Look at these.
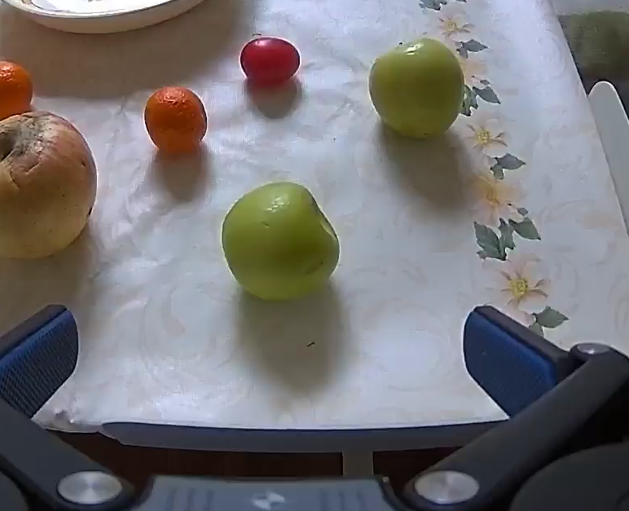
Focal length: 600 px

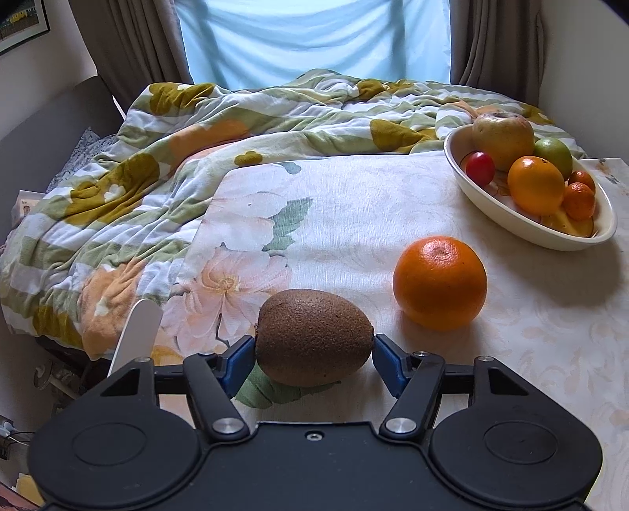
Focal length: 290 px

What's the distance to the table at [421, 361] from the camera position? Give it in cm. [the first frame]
27.4 cm
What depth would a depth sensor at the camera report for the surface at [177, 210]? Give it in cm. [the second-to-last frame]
30.1 cm
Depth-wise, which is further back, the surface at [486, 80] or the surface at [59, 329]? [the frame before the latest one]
the surface at [486, 80]
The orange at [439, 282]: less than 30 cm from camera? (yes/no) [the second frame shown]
yes
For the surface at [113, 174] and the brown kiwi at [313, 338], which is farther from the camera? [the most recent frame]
the surface at [113, 174]
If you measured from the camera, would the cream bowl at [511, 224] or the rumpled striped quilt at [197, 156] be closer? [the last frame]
the cream bowl
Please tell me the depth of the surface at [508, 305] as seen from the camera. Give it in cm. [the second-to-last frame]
28.8 cm
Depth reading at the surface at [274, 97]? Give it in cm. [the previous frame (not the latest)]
34.0 cm
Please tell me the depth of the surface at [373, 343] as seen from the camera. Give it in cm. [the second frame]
13.5 cm
